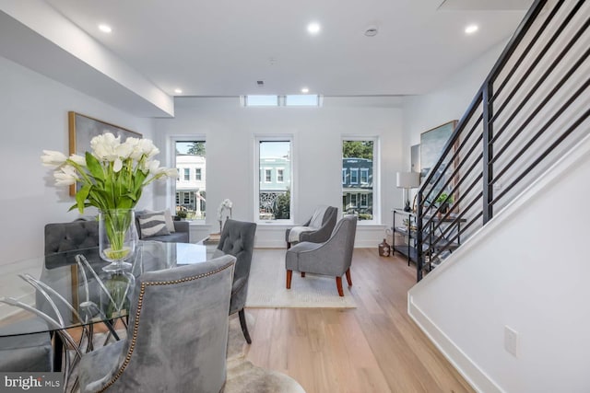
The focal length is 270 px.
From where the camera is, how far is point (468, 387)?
1.63 m

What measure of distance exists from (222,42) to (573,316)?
3.16 meters

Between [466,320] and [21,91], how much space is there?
13.9ft

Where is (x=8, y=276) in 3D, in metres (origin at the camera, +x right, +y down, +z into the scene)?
(-1.83, 0.51, 1.70)

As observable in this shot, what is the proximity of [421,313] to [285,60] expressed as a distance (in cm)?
292

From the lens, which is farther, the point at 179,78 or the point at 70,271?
the point at 179,78

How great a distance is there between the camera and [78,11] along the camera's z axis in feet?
7.22

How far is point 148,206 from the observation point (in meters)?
4.95

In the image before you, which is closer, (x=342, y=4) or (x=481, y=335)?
(x=481, y=335)

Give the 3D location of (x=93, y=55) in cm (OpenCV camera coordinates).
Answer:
(-197, -138, 259)

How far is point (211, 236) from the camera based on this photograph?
4.16 meters

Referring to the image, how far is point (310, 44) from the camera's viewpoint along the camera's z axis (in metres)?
2.68

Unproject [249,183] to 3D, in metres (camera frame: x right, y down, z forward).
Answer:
(-0.90, -0.25, 5.24)

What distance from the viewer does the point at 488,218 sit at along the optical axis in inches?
67.8

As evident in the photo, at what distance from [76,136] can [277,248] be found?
139 inches

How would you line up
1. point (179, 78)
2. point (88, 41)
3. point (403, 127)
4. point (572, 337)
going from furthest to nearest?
point (403, 127) → point (179, 78) → point (88, 41) → point (572, 337)

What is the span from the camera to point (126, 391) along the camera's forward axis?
97 centimetres

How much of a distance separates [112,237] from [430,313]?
95.4 inches

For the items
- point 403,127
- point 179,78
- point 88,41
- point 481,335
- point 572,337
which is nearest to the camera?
point 572,337

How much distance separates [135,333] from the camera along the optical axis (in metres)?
0.94

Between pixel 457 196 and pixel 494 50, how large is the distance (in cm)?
161

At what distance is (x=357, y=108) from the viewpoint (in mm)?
5230
